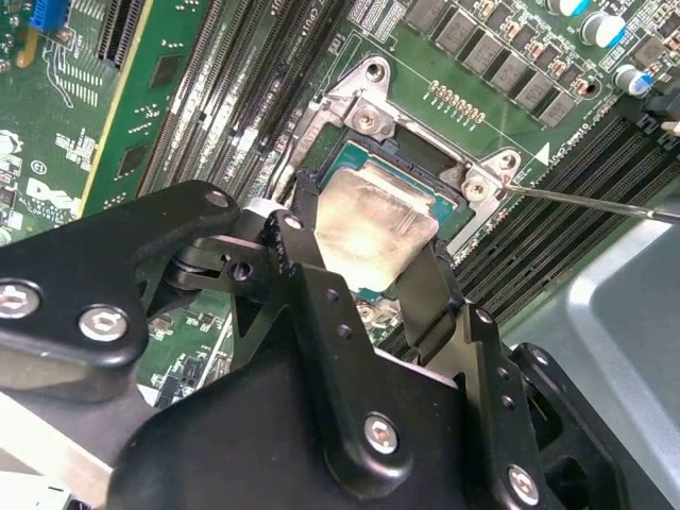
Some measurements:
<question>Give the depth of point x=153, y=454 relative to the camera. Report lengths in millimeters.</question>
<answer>52 mm</answer>
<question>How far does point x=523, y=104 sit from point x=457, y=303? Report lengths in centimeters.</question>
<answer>6.6 cm</answer>
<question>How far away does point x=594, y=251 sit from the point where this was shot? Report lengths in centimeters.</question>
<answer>16.8 cm</answer>
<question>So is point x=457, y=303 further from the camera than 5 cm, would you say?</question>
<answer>Yes</answer>
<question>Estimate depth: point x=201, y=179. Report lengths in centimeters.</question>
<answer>14.7 cm</answer>
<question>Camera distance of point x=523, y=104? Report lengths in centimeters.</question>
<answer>13.1 cm</answer>
